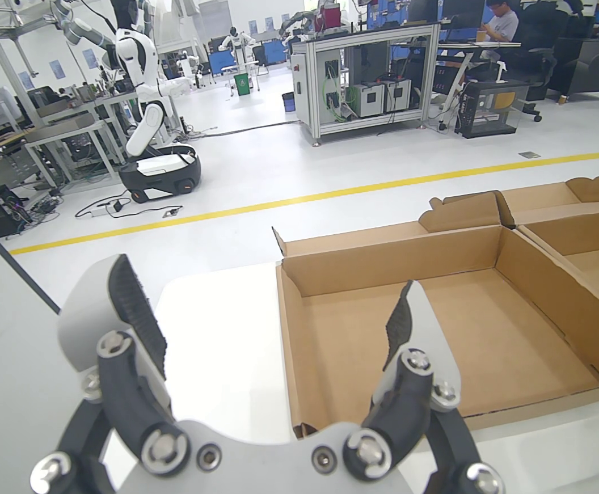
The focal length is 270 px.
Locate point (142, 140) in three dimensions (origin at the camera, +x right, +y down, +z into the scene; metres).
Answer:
(-1.346, -0.923, 2.237)

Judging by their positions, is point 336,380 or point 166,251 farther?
point 166,251

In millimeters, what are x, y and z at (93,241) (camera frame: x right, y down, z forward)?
(-1646, -52, 1973)

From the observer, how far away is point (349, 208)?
193.5 centimetres

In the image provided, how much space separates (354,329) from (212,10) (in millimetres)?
7160

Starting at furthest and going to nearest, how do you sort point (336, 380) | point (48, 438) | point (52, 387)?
point (52, 387) > point (48, 438) > point (336, 380)

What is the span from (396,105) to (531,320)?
10.144 ft

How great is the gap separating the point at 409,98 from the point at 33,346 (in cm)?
348.9

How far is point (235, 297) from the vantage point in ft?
1.413

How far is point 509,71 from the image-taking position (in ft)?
9.281

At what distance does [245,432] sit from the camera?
0.270 meters

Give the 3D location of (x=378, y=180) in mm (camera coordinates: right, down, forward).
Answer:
(606, -509, 2219)

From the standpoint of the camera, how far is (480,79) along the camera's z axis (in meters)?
2.769

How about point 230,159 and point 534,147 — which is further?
point 230,159

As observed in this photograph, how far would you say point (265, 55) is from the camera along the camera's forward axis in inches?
230.34

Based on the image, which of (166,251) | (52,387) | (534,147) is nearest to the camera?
(52,387)

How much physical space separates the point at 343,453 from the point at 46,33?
17.808 feet

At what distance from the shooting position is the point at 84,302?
77mm

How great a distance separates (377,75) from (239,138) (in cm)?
173.0

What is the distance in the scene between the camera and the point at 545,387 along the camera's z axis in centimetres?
27.2

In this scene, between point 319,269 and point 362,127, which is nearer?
point 319,269

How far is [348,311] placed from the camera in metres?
0.378

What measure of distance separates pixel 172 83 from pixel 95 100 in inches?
64.21
